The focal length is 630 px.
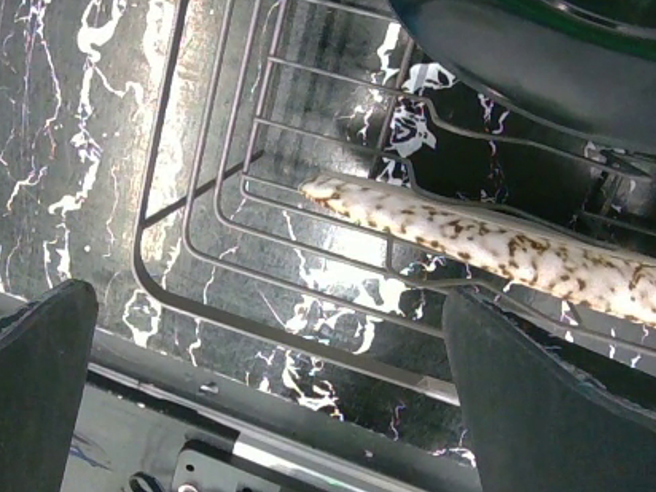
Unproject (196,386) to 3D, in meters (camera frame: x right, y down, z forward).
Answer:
(-0.087, 0.092, 0.408)

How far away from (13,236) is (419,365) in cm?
26.4

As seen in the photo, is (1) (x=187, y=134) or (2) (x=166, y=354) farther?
(2) (x=166, y=354)

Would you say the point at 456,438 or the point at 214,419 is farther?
the point at 214,419

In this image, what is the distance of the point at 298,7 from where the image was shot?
0.31m

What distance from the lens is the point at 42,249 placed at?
383 millimetres

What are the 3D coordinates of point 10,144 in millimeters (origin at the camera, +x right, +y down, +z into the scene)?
(-193, -62, 361)

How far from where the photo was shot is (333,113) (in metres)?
0.32

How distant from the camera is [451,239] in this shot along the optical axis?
0.705 feet

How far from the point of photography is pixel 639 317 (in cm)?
21.8

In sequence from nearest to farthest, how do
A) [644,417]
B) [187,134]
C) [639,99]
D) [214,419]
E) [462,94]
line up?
[644,417] < [639,99] < [462,94] < [187,134] < [214,419]

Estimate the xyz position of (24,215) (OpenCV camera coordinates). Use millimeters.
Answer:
(-191, -19, 377)

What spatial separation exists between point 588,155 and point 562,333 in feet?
0.31

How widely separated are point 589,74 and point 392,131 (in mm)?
140

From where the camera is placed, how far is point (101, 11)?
12.74 inches

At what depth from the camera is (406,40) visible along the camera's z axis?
30.3 centimetres

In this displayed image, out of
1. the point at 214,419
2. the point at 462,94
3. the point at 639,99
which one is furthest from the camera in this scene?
the point at 214,419

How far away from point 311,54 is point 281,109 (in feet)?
0.10

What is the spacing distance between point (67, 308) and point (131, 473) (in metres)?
0.34

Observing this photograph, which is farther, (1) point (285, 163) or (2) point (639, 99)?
(1) point (285, 163)

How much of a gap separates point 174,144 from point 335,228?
3.99 inches

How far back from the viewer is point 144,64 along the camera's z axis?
0.33 m

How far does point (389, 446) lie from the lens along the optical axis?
40.1 cm
